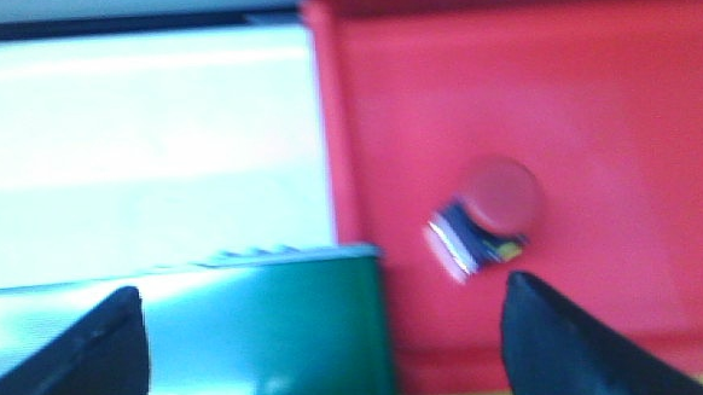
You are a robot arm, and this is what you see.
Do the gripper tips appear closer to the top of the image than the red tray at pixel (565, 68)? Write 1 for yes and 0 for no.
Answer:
0
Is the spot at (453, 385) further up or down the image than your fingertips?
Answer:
down
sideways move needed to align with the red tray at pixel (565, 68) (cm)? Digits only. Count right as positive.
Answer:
+15.6
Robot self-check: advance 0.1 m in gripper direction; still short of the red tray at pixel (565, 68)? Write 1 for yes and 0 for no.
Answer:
1
